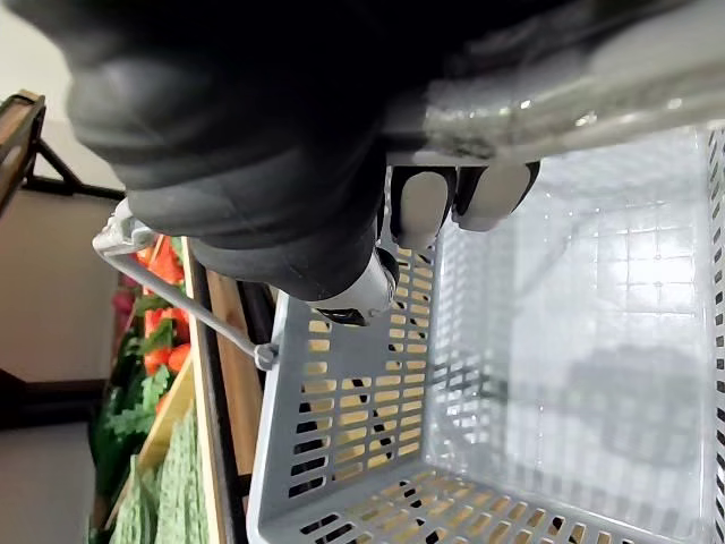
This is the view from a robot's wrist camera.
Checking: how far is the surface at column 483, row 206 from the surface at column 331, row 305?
5.2 cm
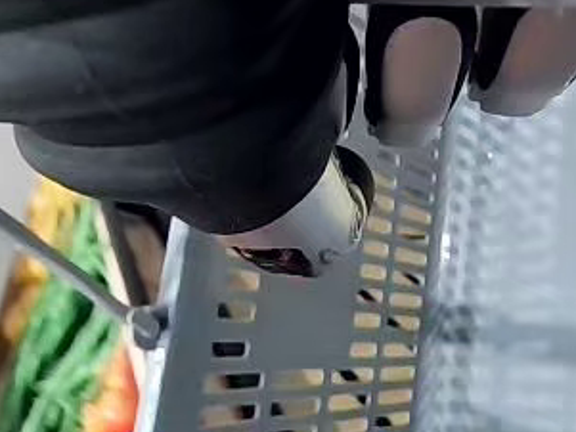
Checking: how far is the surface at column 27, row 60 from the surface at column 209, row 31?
1.9 cm
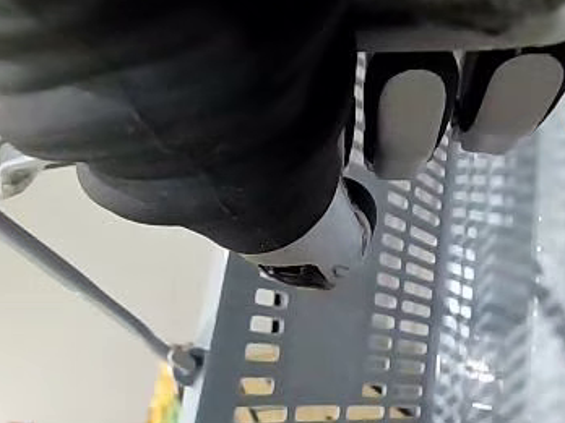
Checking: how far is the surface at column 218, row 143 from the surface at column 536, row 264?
27.4 cm
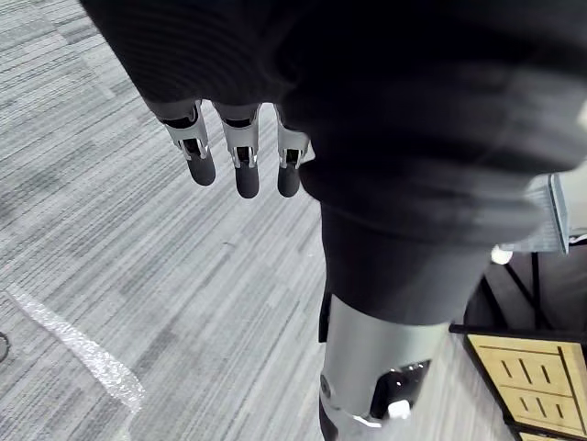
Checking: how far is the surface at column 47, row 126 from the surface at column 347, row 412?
69.1 cm
